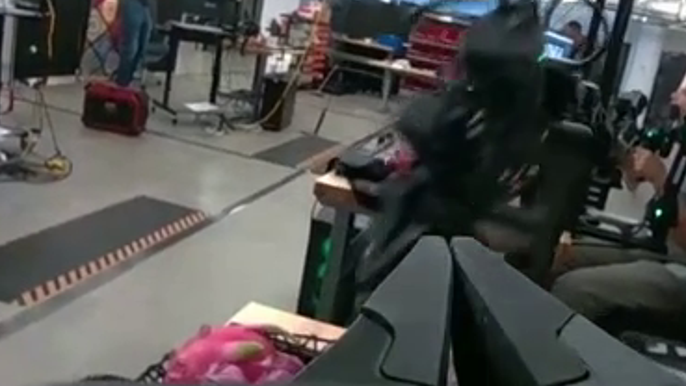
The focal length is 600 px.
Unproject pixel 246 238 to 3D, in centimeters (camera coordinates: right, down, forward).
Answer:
(-54.5, 25.9, 355.8)

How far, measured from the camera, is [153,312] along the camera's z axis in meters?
2.66

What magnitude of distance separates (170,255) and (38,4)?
230.7 centimetres

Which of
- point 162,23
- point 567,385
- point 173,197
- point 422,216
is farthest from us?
point 162,23

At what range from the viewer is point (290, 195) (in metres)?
4.42

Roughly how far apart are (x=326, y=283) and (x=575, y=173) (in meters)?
1.70

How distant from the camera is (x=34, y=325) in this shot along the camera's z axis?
95.44 inches

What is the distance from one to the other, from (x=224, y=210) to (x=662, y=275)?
2719mm

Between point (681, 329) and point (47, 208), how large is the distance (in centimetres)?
321.8

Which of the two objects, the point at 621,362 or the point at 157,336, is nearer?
the point at 621,362

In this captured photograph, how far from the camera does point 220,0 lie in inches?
224.44

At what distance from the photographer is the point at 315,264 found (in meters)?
2.40

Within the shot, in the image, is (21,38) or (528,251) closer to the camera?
(528,251)

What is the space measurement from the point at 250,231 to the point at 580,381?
12.089 ft

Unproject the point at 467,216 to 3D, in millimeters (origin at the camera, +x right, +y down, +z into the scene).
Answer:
(100, 18, 475)

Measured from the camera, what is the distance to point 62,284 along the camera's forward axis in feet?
9.01

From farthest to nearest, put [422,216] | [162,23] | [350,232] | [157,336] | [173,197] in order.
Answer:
[162,23]
[173,197]
[157,336]
[350,232]
[422,216]

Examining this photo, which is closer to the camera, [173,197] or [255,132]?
[173,197]

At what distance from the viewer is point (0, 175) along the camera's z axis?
12.821ft

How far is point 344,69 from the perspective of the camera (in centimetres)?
582.3

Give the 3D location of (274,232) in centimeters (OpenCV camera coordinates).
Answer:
(-40.4, 23.8, 371.5)

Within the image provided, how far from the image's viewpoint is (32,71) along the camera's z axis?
4411 millimetres

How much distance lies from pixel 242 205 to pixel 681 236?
9.340 feet
